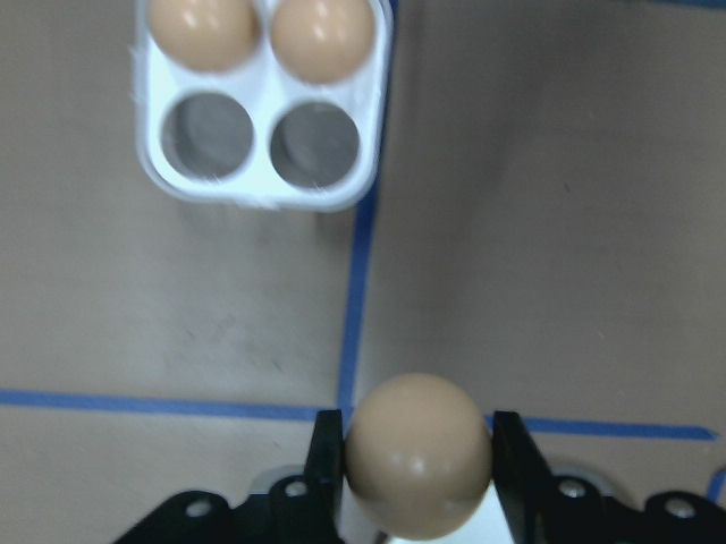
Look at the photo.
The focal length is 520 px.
| more remote of the spot at (283, 295) and the brown egg at (416, 452) | The spot at (283, 295). |
| the spot at (642, 124) depth from viewpoint | 271 millimeters. |
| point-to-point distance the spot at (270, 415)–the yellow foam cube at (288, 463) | Not visible. |
| true distance the spot at (378, 355) to the spot at (361, 456) | 167 millimeters. |
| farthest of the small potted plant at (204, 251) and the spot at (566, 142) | Small potted plant not visible. |
